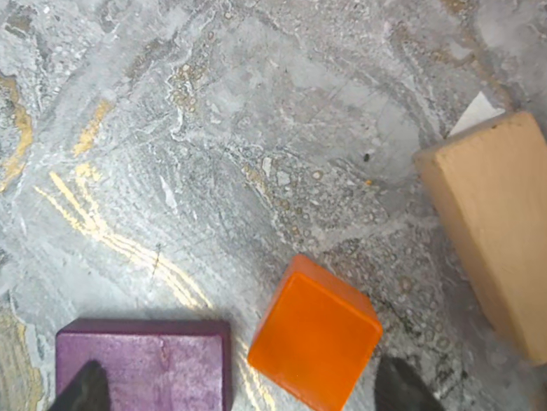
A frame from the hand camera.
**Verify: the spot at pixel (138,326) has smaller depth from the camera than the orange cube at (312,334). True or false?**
false

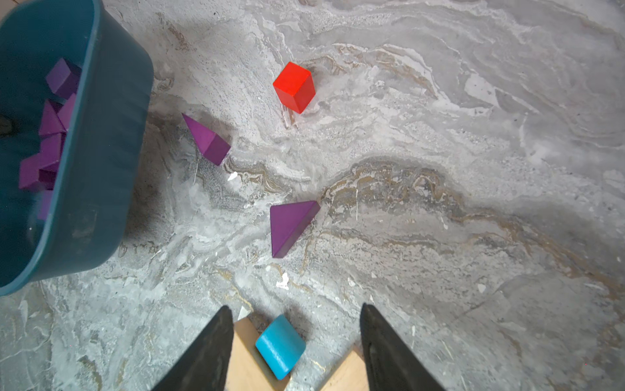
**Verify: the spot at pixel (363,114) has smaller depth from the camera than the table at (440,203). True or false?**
false

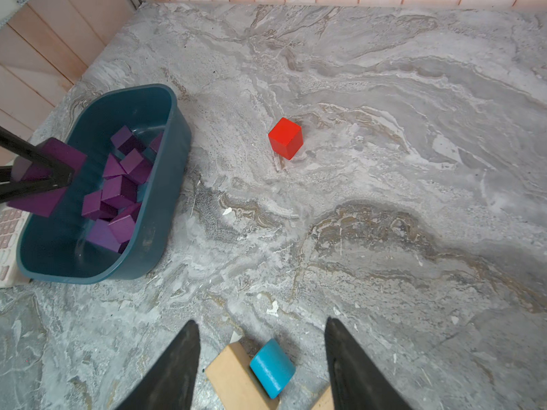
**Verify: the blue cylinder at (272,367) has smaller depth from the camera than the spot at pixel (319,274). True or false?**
true

